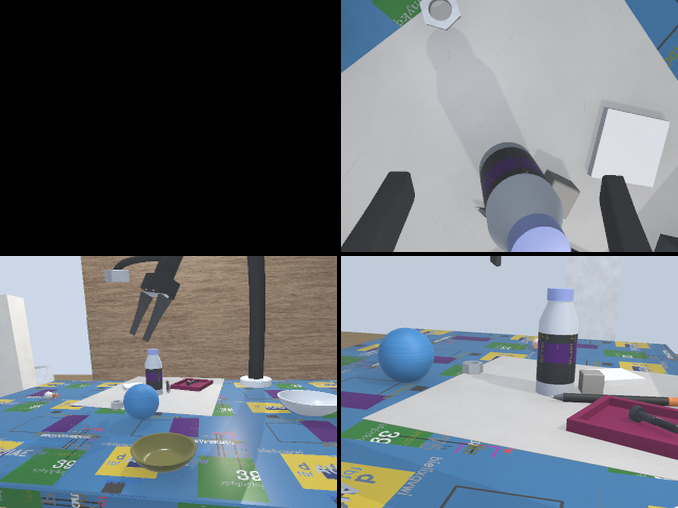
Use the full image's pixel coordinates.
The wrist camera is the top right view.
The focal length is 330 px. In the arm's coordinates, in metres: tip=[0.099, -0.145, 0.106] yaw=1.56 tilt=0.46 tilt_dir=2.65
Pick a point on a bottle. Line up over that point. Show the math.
Bottle: at (524, 214)
Going straight down, the gripper lands at: (480, 109)
Offset right in the picture ≈ 0.015 m
Offset up in the picture ≈ -0.037 m
Picture right, in the arm's axes = (cos(yaw), sin(yaw)) = (cos(1.56), sin(1.56)) = (0.011, 1.000)
Picture up, in the arm's axes = (-sin(yaw), cos(yaw)) = (-1.000, 0.011)
Move = offset right · picture right + offset up · picture up = 0.015 · (0.011, 1.000) + (-0.037) · (-1.000, 0.011) = (0.037, 0.015) m
Goal = tip + move = (0.099, -0.145) + (0.037, 0.015) = (0.136, -0.130) m
Distance to move = √(0.037² + 0.015²) = 0.040 m
Already lined up (within 0.02 m)? 0.040 ≥ 0.02, so no
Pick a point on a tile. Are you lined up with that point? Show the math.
Tile: at (629, 147)
Going straight down, the gripper lands at: (480, 109)
Offset right in the picture ≈ 0.125 m
Offset up in the picture ≈ -0.035 m
Picture right, in the arm's axes = (cos(yaw), sin(yaw)) = (cos(1.56), sin(1.56)) = (0.011, 1.000)
Picture up, in the arm's axes = (-sin(yaw), cos(yaw)) = (-1.000, 0.011)
Move = offset right · picture right + offset up · picture up = 0.125 · (0.011, 1.000) + (-0.035) · (-1.000, 0.011) = (0.036, 0.125) m
Goal = tip + move = (0.099, -0.145) + (0.036, 0.125) = (0.135, -0.020) m
Distance to move = √(0.036² + 0.125²) = 0.130 m
Lined up (within 0.02 m)? 0.130 ≥ 0.02, so no
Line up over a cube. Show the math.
Cube: at (563, 191)
Going straight down, the gripper lands at: (480, 109)
Offset right in the picture ≈ 0.062 m
Offset up in the picture ≈ -0.062 m
Picture right, in the arm's axes = (cos(yaw), sin(yaw)) = (cos(1.56), sin(1.56)) = (0.011, 1.000)
Picture up, in the arm's axes = (-sin(yaw), cos(yaw)) = (-1.000, 0.011)
Move = offset right · picture right + offset up · picture up = 0.062 · (0.011, 1.000) + (-0.062) · (-1.000, 0.011) = (0.063, 0.061) m
Goal = tip + move = (0.099, -0.145) + (0.063, 0.061) = (0.162, -0.084) m
Distance to move = √(0.063² + 0.061²) = 0.088 m
Already lined up (within 0.02 m)? 0.088 ≥ 0.02, so no
